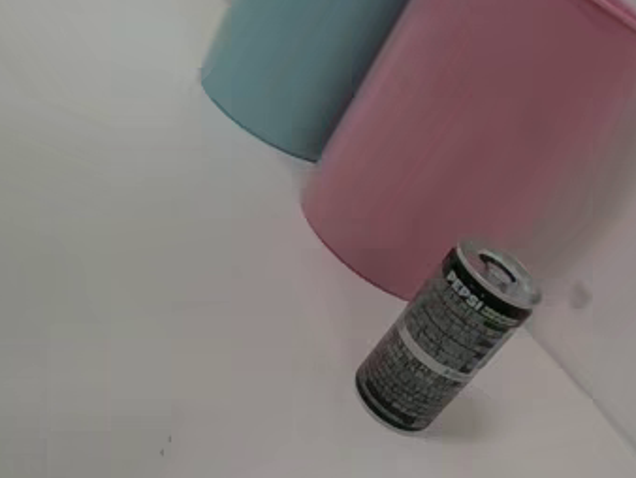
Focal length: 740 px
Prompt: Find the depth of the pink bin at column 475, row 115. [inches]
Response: Roughly 17.5 in

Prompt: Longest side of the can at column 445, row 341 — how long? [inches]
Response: Roughly 4.3 in

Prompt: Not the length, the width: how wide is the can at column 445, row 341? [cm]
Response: Roughly 5.0 cm

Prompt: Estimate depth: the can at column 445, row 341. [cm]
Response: Roughly 37.7 cm

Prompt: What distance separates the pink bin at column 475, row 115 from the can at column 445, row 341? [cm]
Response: Roughly 15.5 cm

